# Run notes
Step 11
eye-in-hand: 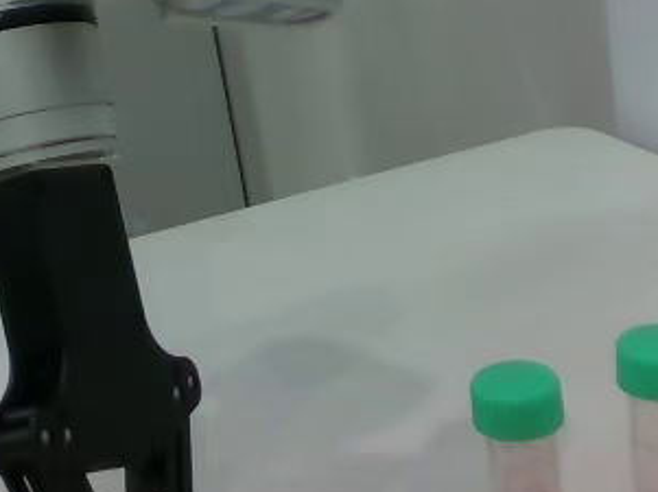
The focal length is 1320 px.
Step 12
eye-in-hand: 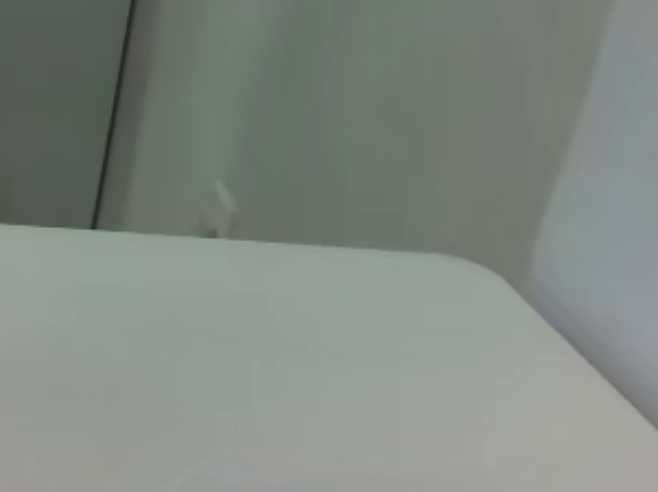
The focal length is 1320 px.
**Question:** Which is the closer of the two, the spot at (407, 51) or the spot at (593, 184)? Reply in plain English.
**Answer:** When the spot at (407, 51) and the spot at (593, 184) are compared by distance to the camera, the closer is the spot at (593, 184).

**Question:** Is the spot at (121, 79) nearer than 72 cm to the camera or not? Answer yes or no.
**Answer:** no

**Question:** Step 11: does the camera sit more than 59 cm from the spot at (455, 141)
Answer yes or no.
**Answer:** yes

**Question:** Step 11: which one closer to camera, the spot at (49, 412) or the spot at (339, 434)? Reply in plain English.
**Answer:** Measured from the camera, the closer of the spot at (49, 412) and the spot at (339, 434) is the spot at (49, 412).

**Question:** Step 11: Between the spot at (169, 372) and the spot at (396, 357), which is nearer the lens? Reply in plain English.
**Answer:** For the spot at (396, 357) versus the spot at (169, 372), closer to the camera is the spot at (169, 372).

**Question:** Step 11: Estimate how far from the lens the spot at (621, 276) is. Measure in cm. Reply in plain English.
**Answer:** Measured from the camera, the spot at (621, 276) is 69.3 cm away.

